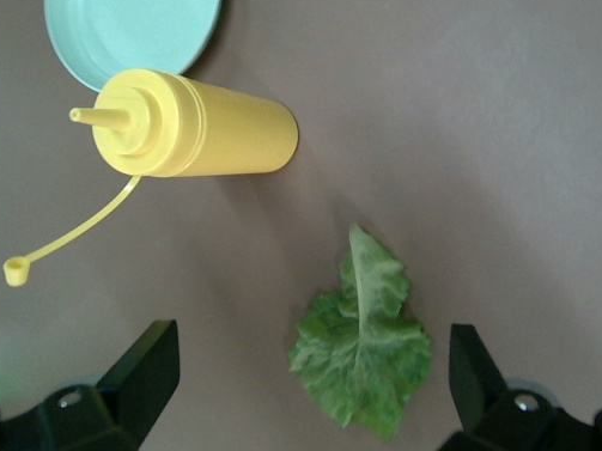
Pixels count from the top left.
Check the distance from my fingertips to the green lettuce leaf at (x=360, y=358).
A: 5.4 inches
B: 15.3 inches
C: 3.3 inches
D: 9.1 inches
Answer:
D: 9.1 inches
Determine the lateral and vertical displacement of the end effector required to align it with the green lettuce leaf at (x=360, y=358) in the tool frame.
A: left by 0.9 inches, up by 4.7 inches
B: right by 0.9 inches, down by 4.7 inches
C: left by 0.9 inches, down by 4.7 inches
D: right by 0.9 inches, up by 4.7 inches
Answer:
B: right by 0.9 inches, down by 4.7 inches
